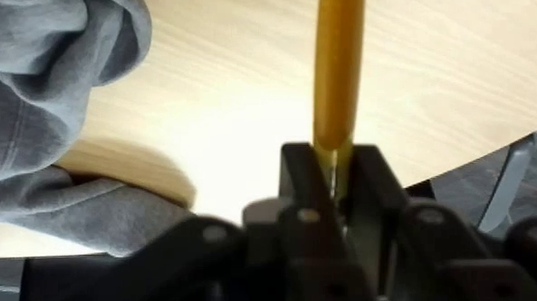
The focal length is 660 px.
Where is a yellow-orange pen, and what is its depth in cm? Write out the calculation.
Pixel: (340, 42)
Endpoints: (315, 40), (363, 42)
Size in the image = √((363 - 315)² + (42 - 40)²) = 48 px
Physical size ≈ 1.1 cm
Distance from the camera = focal length · physical size / size in the image = 660 · 1.1 / 48 = 15.1 cm
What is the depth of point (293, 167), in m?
0.154
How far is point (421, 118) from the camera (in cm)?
58.4
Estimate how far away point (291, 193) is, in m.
0.146
